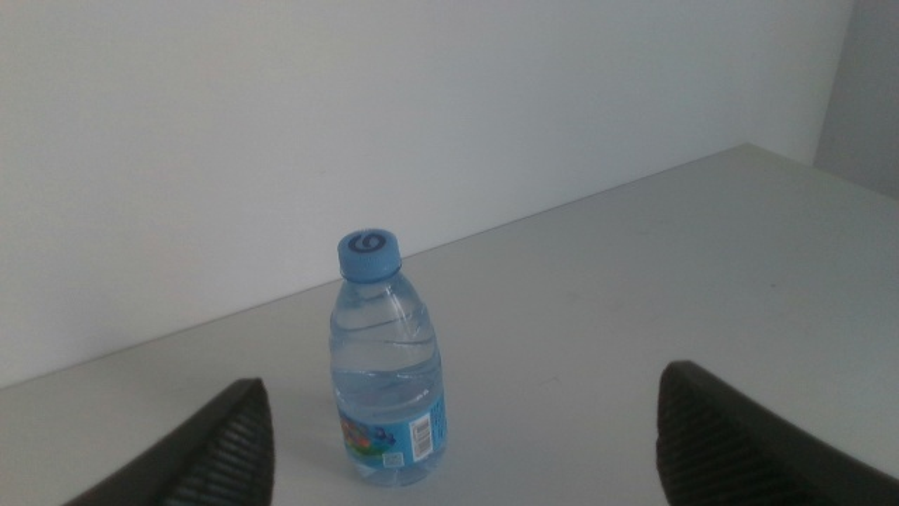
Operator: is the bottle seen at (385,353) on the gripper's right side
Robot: no
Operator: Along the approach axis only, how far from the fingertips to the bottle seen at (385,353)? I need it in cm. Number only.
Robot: 20.8
